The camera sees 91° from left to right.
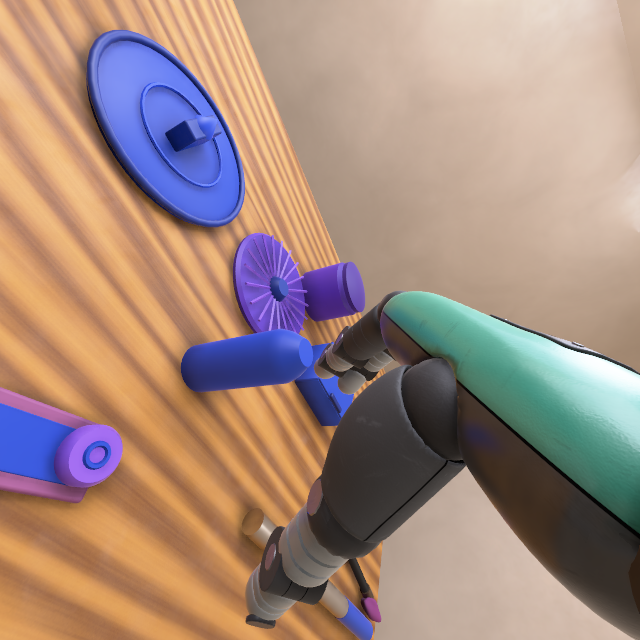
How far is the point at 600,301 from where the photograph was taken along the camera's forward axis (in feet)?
5.121

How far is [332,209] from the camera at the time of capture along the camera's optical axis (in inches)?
64.16

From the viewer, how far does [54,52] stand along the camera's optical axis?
1.179ft

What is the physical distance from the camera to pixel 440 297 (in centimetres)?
12.9

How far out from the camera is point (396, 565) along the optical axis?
4.984ft

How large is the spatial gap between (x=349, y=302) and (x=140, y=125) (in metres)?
0.501

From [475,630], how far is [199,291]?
168.2cm

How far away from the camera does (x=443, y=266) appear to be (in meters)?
1.660

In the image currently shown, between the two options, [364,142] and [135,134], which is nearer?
[135,134]

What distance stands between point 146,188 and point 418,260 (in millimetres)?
1471

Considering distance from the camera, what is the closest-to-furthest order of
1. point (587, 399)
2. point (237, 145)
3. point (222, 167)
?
point (587, 399) → point (222, 167) → point (237, 145)

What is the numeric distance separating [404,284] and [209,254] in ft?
4.664

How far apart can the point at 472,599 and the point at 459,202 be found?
1.717m

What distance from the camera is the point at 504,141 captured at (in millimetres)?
1282

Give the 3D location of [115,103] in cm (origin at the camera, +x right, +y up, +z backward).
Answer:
(-26.1, 27.6, -40.3)

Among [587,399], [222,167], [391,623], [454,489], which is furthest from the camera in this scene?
[454,489]

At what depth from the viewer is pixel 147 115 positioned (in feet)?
1.458

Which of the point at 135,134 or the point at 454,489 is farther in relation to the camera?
the point at 454,489

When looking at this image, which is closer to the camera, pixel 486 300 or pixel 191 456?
pixel 191 456

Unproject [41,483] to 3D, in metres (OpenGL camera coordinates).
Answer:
(-0.244, -0.143, -0.277)

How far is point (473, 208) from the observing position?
145.8cm

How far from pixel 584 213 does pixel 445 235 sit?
0.557m

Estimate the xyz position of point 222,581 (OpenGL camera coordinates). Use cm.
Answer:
(-13.5, -36.1, -43.6)
